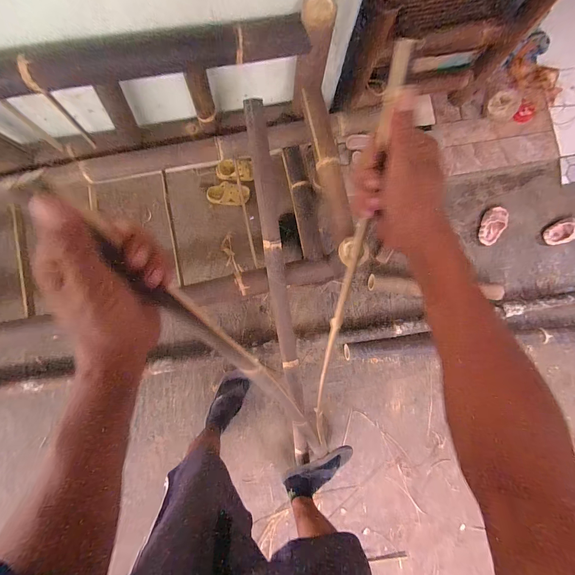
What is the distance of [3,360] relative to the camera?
1.045m

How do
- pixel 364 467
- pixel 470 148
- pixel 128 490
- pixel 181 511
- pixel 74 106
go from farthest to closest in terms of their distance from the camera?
1. pixel 470 148
2. pixel 364 467
3. pixel 128 490
4. pixel 74 106
5. pixel 181 511

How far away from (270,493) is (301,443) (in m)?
0.270

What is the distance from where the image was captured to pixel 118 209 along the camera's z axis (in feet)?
3.044

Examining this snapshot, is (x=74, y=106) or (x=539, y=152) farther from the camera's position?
(x=539, y=152)

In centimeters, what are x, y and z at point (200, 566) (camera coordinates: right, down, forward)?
(-15.4, 49.5, 48.5)

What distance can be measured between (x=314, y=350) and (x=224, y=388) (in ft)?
1.312

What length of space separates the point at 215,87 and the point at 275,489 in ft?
4.657

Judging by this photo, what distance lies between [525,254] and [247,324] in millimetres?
1314

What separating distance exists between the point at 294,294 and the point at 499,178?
114.5cm

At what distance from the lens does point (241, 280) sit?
83.9 cm

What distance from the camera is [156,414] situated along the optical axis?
3.467 feet

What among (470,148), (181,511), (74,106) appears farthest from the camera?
(470,148)

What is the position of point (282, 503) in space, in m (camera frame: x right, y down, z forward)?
(-0.022, 0.841, 1.079)

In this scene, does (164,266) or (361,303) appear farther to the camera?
(361,303)

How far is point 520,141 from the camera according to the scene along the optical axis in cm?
135.5

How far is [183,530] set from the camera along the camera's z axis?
0.523 m

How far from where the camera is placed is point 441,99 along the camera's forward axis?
1.266 meters

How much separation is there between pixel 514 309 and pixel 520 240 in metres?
0.334

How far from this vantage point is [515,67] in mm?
1311

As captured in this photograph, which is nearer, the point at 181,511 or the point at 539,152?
the point at 181,511

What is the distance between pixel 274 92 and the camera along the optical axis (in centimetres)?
90.9

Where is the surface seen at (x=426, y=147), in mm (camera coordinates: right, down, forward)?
(119, -120, 250)
